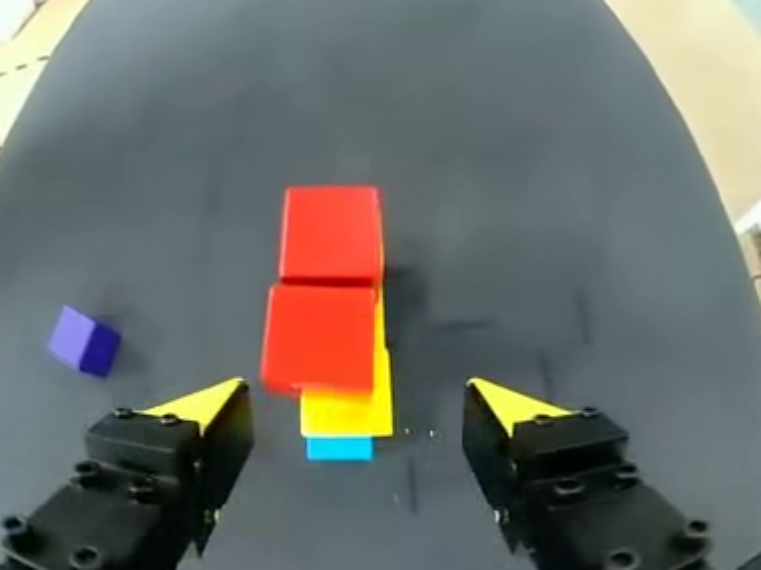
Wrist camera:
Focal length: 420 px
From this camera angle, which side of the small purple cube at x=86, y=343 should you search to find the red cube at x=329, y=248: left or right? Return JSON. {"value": "right"}
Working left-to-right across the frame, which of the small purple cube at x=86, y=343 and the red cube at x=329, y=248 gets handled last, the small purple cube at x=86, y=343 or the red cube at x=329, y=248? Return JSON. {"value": "the red cube"}
